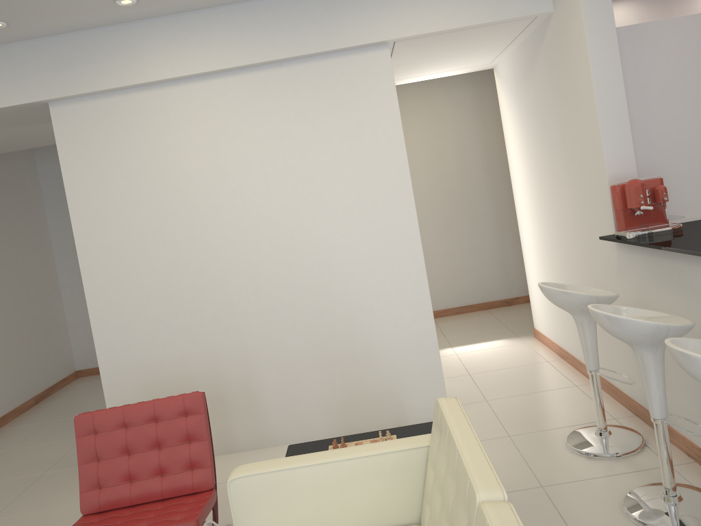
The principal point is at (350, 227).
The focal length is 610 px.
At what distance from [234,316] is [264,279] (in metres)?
0.36

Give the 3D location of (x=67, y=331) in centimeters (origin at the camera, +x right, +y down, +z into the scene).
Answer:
(-369, 137, 791)

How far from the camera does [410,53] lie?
15.6ft

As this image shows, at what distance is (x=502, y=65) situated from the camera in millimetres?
5732

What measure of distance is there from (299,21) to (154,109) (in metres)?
1.22

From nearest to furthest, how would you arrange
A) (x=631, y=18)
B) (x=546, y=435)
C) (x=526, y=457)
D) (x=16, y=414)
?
(x=526, y=457) < (x=546, y=435) < (x=631, y=18) < (x=16, y=414)

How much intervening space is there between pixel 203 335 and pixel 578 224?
9.42 ft

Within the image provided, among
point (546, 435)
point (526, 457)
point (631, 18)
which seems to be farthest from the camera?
point (631, 18)

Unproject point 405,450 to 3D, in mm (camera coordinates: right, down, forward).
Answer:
(209, 847, 2301)

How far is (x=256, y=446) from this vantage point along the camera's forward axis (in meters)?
4.48

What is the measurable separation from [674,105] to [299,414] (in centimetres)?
335

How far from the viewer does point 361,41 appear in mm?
4253

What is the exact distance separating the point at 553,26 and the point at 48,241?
660cm

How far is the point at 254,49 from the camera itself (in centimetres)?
426

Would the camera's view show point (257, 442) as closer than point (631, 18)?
Yes

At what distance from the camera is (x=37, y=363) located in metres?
7.12

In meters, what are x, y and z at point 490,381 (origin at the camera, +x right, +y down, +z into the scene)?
(1.18, 1.30, 5.09)

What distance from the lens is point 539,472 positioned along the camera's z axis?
3.44m

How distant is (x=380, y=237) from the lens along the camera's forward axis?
4.40 meters

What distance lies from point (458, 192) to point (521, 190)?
2027 millimetres

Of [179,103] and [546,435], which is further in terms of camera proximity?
[179,103]

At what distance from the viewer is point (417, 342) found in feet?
14.6

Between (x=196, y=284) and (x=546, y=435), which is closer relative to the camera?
(x=546, y=435)
